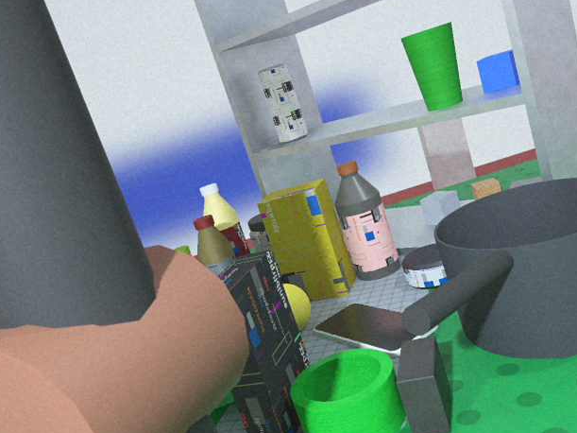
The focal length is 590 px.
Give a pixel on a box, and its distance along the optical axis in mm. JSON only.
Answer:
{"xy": [267, 350], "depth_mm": 549}

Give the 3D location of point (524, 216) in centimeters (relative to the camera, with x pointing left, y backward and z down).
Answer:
(-28.2, -69.8, 0.1)

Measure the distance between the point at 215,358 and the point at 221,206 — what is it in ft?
2.331

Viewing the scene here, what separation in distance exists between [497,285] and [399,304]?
233mm

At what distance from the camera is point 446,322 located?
2.225 ft

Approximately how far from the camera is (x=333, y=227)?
2.842ft

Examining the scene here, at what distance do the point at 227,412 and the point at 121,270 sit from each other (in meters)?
0.397

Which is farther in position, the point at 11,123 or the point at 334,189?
the point at 334,189

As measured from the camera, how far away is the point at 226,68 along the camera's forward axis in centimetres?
104.4

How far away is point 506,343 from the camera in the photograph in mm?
563

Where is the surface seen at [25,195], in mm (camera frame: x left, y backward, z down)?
(118, -273, -9)

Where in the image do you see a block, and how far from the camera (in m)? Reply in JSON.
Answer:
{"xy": [498, 71], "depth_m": 0.823}

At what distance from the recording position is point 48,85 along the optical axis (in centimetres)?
28.1

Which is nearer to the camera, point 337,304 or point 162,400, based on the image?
point 162,400

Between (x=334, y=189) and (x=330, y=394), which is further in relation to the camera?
(x=334, y=189)

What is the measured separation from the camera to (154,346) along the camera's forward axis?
297 mm

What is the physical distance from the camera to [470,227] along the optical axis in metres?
0.693

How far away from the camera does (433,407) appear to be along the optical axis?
19.13 inches

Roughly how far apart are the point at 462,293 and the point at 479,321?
16.3 cm
